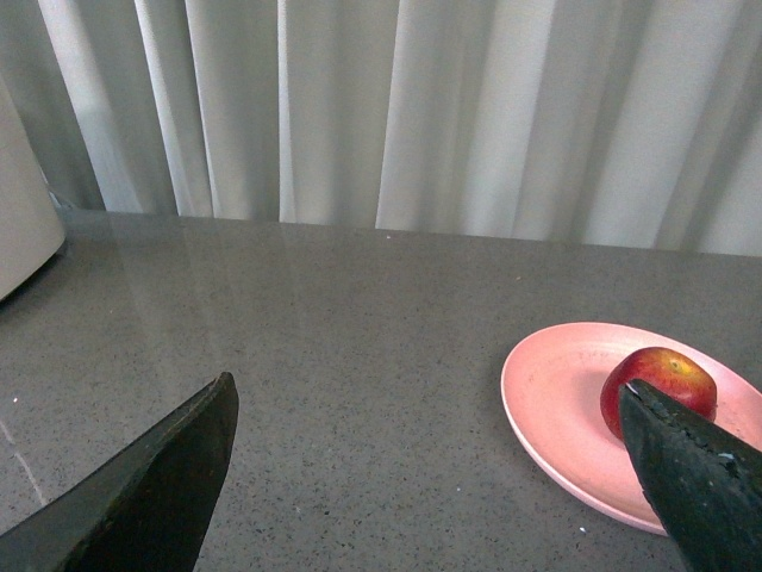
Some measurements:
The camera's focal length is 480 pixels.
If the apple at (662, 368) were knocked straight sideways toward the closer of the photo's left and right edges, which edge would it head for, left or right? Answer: Right.
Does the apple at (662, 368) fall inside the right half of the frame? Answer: Yes.
